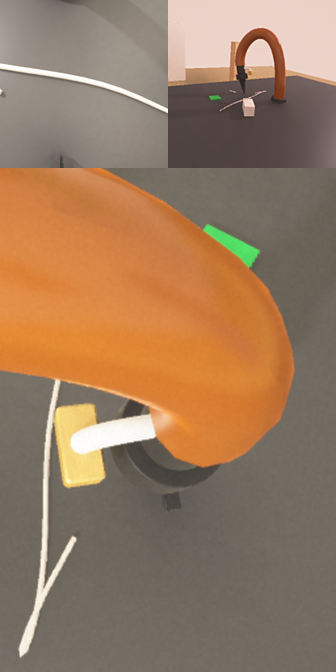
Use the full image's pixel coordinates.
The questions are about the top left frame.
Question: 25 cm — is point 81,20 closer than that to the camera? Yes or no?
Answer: yes

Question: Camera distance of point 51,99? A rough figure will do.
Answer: approximately 12 cm

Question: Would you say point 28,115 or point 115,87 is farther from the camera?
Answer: point 115,87

